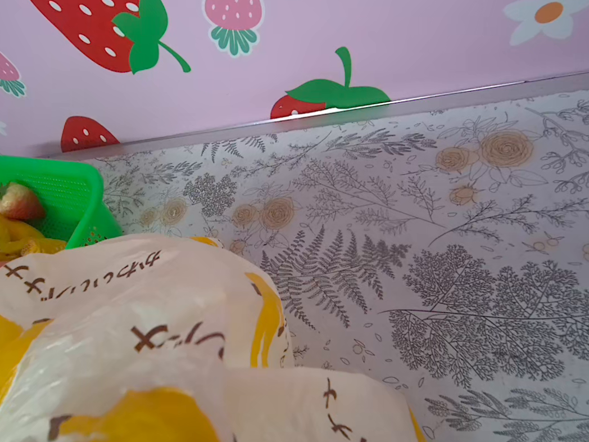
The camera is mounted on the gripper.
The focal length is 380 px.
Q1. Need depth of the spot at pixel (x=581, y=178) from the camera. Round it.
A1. It's about 37 centimeters away.

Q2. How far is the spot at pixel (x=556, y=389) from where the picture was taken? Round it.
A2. The spot at pixel (x=556, y=389) sits about 30 centimeters away.

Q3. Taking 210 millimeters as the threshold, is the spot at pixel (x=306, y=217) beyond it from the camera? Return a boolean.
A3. true

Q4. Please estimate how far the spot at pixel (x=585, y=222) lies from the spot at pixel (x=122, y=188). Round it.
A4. About 52 centimeters.

